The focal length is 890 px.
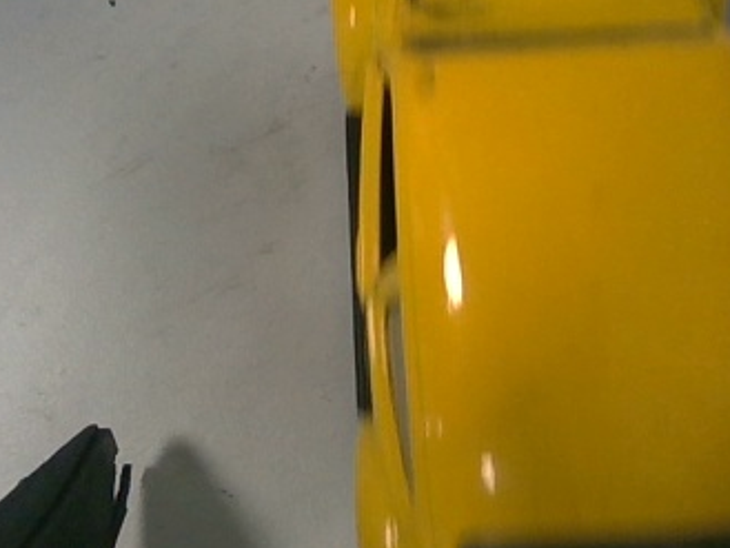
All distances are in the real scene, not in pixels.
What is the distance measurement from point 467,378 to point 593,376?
1.1cm

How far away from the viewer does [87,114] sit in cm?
12.1

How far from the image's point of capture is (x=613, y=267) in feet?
0.254

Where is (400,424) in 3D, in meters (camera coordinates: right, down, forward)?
(0.003, 0.015, 0.088)

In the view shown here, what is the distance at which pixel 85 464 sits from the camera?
0.091 meters

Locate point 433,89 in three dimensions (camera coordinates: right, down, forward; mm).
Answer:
(6, -17, 82)

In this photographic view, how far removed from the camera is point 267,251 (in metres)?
0.116

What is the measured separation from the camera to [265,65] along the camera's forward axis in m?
0.121

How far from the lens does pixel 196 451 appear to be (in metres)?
0.112

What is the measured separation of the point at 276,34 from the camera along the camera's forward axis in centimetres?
12.2

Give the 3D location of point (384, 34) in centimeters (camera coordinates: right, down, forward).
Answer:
(0.2, -2.5, 9.2)

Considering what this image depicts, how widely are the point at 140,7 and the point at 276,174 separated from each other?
3.2cm

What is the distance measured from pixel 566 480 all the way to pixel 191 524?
5.4 cm

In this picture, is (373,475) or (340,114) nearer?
(373,475)

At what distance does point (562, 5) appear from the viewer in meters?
0.088

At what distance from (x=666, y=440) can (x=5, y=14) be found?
0.343 ft

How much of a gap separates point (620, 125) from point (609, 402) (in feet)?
0.082

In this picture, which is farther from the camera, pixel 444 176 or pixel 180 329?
pixel 180 329

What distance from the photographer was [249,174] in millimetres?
118
